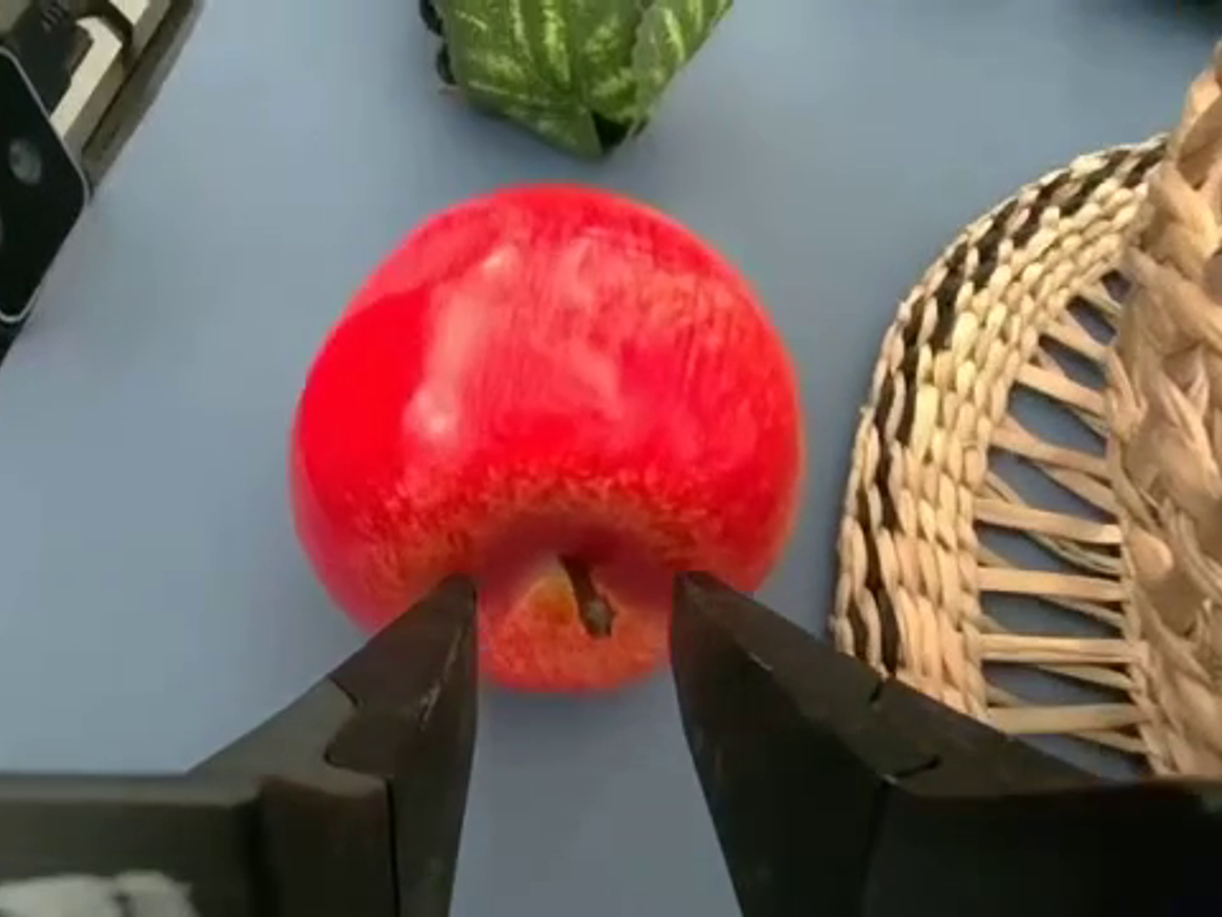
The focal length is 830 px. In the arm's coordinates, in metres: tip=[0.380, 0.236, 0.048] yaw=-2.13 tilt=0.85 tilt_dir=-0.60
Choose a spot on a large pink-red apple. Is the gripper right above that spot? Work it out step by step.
Large pink-red apple: at (548, 444)
Going straight down, the gripper lands at: (563, 623)
Error right in the picture ≈ -0.004 m
Error up in the picture ≈ 0.016 m
Picture right, in the arm's axes = (cos(yaw), sin(yaw)) = (cos(-2.13), sin(-2.13)) = (-0.531, -0.848)
Picture up, in the arm's axes = (-sin(yaw), cos(yaw)) = (0.848, -0.531)
Move = error right × picture right + error up × picture up = -0.004 × (-0.531, -0.848) + 0.016 × (0.848, -0.531) = (0.016, -0.005) m
Target = tip + move = (0.380, 0.236) + (0.016, -0.005) = (0.396, 0.231) m
Distance to move = √(0.016² + (-0.005)²) = 0.017 m
Lined up (within 0.02 m)? 0.017 < 0.02, so yes
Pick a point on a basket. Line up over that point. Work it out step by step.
Basket: at (1075, 492)
Going straight down, the gripper lands at: (563, 623)
Error right in the picture ≈ 0.125 m
Error up in the picture ≈ 0.047 m
Picture right, in the arm's axes = (cos(yaw), sin(yaw)) = (cos(-2.13), sin(-2.13)) = (-0.531, -0.848)
Picture up, in the arm's axes = (-sin(yaw), cos(yaw)) = (0.848, -0.531)
Move = error right × picture right + error up × picture up = 0.125 × (-0.531, -0.848) + 0.047 × (0.848, -0.531) = (-0.027, -0.131) m
Target = tip + move = (0.380, 0.236) + (-0.027, -0.131) = (0.353, 0.105) m
Distance to move = √((-0.027)² + (-0.131)²) = 0.134 m
Lined up before moving (within 0.02 m)? 0.134 ≥ 0.02, so no
